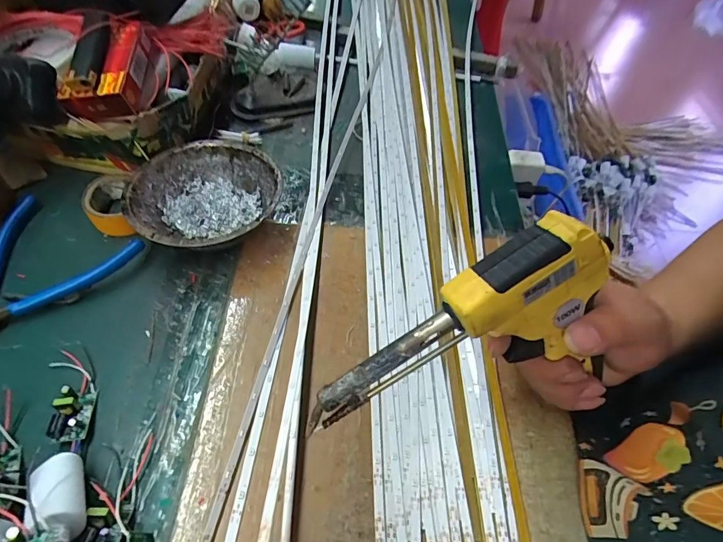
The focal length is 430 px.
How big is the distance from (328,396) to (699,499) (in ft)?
0.646

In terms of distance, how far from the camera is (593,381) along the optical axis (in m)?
0.265

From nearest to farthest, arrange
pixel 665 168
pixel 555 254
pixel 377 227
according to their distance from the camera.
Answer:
1. pixel 555 254
2. pixel 377 227
3. pixel 665 168

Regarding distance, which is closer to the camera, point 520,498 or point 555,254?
point 555,254

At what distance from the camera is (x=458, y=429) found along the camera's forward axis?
0.941 ft

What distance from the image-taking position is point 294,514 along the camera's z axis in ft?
0.840

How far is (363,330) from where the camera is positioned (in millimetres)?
333

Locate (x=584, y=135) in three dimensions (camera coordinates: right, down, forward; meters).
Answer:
(0.922, -0.560, 1.792)

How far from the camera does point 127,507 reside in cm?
25.3

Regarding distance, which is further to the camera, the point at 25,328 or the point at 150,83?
the point at 150,83

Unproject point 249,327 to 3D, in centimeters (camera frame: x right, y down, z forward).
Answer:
(-8.6, 4.4, 32.6)

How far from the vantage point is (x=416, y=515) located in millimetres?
257

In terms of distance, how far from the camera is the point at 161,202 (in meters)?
0.381

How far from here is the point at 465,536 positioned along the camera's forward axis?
252mm

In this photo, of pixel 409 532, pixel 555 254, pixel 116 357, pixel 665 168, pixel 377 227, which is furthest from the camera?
pixel 665 168

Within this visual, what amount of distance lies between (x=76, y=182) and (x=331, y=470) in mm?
360

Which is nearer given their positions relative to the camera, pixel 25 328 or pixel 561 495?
pixel 561 495

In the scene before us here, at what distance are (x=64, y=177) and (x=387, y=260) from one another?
0.321 m

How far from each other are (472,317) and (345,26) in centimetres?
50.8

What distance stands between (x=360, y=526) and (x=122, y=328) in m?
0.223

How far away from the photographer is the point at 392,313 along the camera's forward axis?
0.339 metres

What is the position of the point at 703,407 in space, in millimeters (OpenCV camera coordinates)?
(194, 77, 241)

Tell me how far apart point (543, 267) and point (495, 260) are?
24 mm
